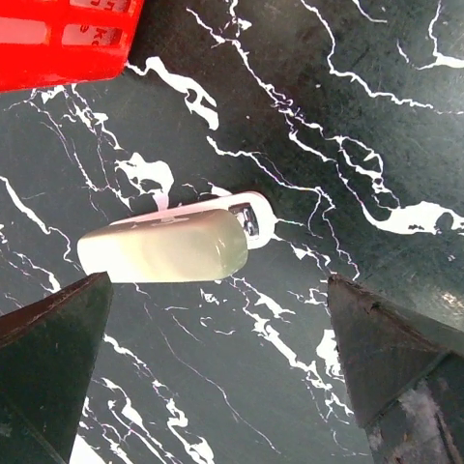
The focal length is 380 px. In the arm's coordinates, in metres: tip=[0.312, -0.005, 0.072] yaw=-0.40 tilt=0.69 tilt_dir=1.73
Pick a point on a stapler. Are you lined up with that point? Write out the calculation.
Stapler: at (168, 246)
Where the gripper would land if lowered vertically: (226, 275)
Error right in the picture ≈ -0.028 m
Error up in the picture ≈ 0.008 m
Picture right, in the arm's axes = (cos(yaw), sin(yaw)) = (cos(-0.40), sin(-0.40)) = (0.921, -0.389)
Picture up, in the arm's axes = (-sin(yaw), cos(yaw)) = (0.389, 0.921)
Move = error right * picture right + error up * picture up = -0.028 * (0.921, -0.389) + 0.008 * (0.389, 0.921) = (-0.023, 0.018) m
Goal = tip + move = (0.312, -0.005) + (-0.023, 0.018) = (0.289, 0.013) m
Length of the move = sqrt((-0.023)^2 + 0.018^2) = 0.029 m
Lined up (within 0.02 m)? 0.029 >= 0.02, so no
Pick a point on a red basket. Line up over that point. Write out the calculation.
Red basket: at (17, 39)
Where the gripper would land if lowered vertically: (226, 275)
Error right in the picture ≈ -0.063 m
Error up in the picture ≈ 0.087 m
Picture right, in the arm's axes = (cos(yaw), sin(yaw)) = (cos(-0.40), sin(-0.40)) = (0.921, -0.389)
Picture up, in the arm's axes = (-sin(yaw), cos(yaw)) = (0.389, 0.921)
Move = error right * picture right + error up * picture up = -0.063 * (0.921, -0.389) + 0.087 * (0.389, 0.921) = (-0.024, 0.105) m
Goal = tip + move = (0.312, -0.005) + (-0.024, 0.105) = (0.288, 0.100) m
Length of the move = sqrt((-0.024)^2 + 0.105^2) = 0.108 m
Lined up before moving (within 0.02 m)? 0.108 >= 0.02, so no
